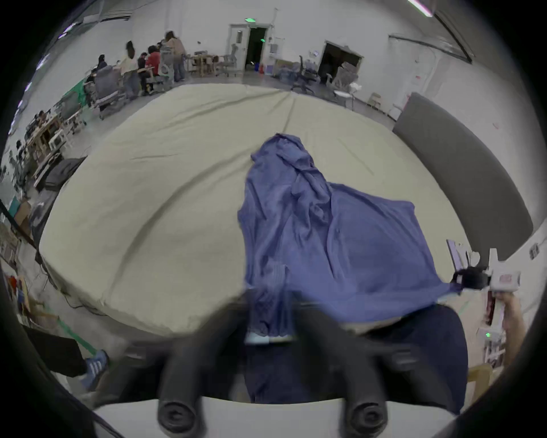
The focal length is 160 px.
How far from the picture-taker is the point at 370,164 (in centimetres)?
54.4

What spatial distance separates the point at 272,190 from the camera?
344mm

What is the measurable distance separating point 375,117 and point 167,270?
6.317m

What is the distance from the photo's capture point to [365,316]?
0.738 ft

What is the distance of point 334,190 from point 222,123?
0.442 meters

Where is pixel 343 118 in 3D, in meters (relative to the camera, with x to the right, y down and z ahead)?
(0.446, -0.644, 0.841)

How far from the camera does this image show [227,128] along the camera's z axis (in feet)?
1.569

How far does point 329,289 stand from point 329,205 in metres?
0.186

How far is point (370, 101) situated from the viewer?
5041 mm

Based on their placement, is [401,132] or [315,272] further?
[401,132]

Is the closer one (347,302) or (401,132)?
(347,302)

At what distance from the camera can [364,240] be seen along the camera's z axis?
323 millimetres

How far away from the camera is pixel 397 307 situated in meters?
0.232

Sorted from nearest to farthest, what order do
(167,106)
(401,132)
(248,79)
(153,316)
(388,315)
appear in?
1. (153,316)
2. (388,315)
3. (167,106)
4. (401,132)
5. (248,79)

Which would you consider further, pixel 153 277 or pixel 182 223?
pixel 182 223

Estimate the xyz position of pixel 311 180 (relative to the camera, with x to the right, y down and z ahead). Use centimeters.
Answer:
(9.3, -9.5, 38.0)

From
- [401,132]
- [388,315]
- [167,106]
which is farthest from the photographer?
[401,132]

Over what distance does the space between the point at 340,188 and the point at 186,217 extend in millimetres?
370

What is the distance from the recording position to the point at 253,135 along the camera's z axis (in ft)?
1.566

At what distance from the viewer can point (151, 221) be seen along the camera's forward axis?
0.846ft

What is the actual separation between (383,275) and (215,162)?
47.5cm

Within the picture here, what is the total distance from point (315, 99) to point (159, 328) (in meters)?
1.472

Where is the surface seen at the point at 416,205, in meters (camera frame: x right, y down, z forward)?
(0.565, -0.056, 0.478)
